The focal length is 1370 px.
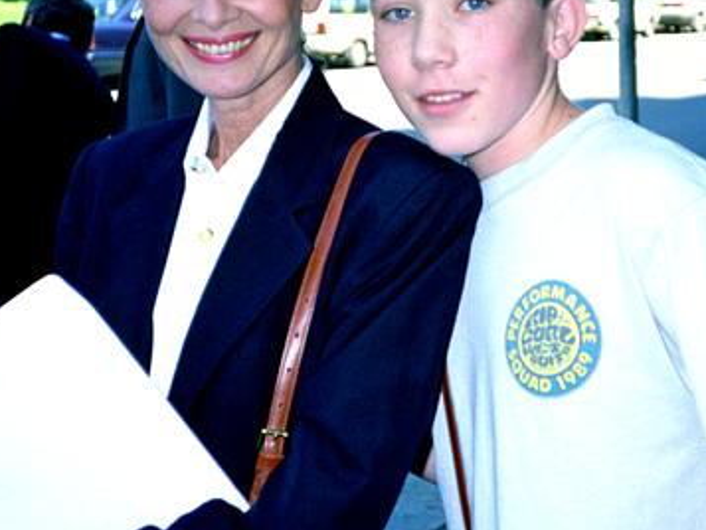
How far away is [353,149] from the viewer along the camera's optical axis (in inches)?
62.1

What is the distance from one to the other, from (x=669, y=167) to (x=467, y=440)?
41 cm

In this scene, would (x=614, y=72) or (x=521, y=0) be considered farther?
(x=614, y=72)

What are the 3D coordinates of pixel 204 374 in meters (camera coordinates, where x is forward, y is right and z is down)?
(1.54, -0.17, 0.12)

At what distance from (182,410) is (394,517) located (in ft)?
11.1

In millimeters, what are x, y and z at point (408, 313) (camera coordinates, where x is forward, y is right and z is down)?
(1449, 59, 51)

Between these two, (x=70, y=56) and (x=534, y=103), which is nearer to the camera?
(x=534, y=103)

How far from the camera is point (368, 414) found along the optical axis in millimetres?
1406

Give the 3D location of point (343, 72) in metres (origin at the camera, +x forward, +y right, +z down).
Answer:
(29.00, -0.21, -4.09)

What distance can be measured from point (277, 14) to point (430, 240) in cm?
42

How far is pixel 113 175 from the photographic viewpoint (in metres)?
1.86

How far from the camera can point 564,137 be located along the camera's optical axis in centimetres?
162

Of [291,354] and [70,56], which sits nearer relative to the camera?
[291,354]

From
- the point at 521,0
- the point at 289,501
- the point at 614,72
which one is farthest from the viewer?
the point at 614,72

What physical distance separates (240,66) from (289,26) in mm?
88

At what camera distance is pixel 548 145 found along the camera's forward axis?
5.34 feet

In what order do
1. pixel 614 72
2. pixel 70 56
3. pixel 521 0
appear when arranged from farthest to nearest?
pixel 614 72, pixel 70 56, pixel 521 0

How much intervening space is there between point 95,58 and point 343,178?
906 inches

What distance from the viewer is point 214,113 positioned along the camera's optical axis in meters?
1.79

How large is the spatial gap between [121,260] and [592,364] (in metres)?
0.61

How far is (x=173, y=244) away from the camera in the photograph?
169 cm

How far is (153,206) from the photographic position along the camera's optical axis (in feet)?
5.71

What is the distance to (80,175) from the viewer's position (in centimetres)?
194
